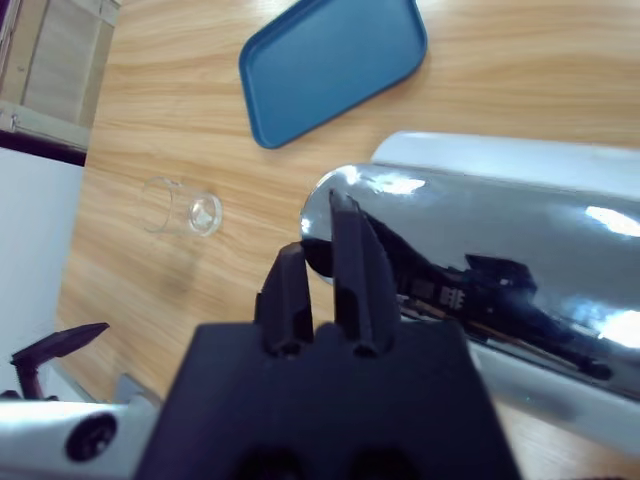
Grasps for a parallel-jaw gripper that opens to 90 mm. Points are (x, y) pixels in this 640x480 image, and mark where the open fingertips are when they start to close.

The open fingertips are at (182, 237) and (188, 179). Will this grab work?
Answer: Yes

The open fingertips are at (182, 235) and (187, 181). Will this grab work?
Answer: Yes

